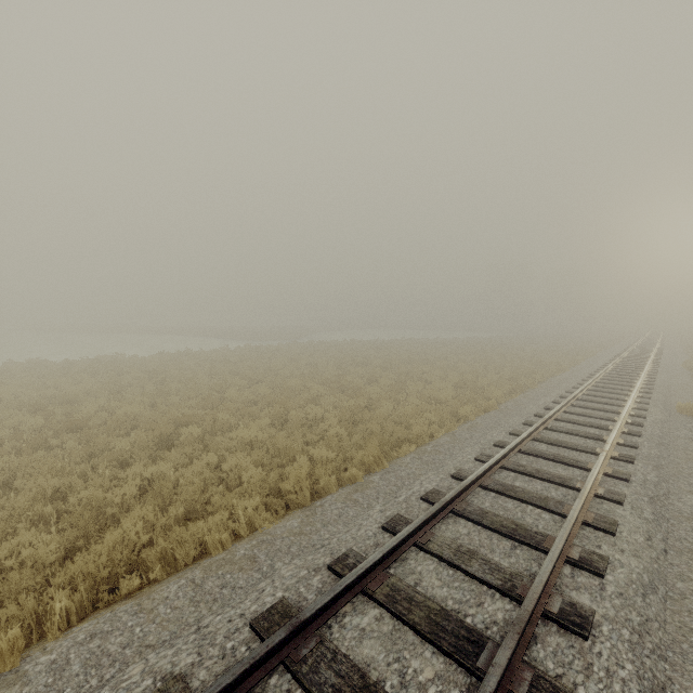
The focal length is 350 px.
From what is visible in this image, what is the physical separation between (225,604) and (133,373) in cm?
1641

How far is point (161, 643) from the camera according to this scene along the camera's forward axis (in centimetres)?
344

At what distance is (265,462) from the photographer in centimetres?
810

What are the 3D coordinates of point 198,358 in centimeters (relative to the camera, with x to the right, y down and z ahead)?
(-1033, 87, 2422)

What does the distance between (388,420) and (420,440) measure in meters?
1.69

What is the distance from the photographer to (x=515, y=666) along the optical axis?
303 cm

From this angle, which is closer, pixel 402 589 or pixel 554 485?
pixel 402 589

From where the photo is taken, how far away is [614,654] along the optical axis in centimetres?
324

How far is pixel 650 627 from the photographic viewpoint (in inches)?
142

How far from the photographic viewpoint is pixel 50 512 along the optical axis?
604 centimetres

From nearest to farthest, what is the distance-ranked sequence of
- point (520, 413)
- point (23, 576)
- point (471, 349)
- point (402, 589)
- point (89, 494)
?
point (402, 589) → point (23, 576) → point (89, 494) → point (520, 413) → point (471, 349)

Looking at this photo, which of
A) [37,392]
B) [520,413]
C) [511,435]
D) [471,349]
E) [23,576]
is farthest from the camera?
[471,349]

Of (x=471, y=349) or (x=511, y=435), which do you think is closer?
(x=511, y=435)

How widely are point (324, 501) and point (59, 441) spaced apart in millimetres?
8087

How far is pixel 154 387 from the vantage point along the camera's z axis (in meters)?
15.4

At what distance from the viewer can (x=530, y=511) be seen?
18.1 feet

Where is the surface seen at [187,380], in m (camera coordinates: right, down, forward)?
(-7.76, 1.67, 16.95)

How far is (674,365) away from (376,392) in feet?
69.1

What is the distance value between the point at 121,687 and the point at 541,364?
78.0ft

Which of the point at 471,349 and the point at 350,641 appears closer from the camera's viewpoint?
the point at 350,641

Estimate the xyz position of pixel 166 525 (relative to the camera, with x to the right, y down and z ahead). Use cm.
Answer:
(-292, 290, 561)
